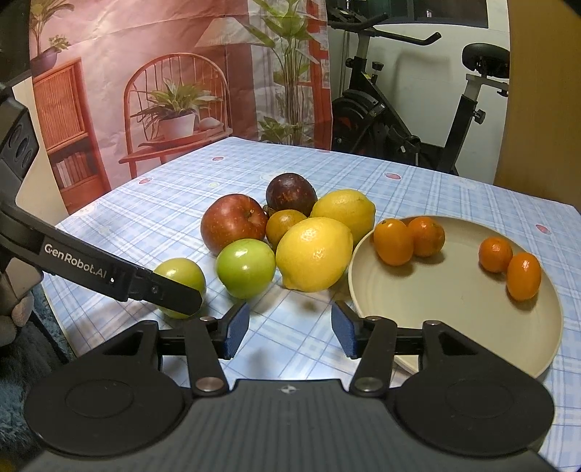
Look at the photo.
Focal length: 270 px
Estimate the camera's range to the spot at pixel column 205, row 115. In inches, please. The camera is 37.0 inches from the spot at pixel column 205, row 115.
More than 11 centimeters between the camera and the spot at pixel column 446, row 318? Yes.
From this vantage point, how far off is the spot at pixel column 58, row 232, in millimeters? Around 91 millimeters.
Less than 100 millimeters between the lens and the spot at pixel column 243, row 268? No.
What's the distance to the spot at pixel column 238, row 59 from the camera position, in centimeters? I'd estimate 88.2 centimeters.
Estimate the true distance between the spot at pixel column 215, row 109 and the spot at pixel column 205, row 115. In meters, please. About 0.043 meters.
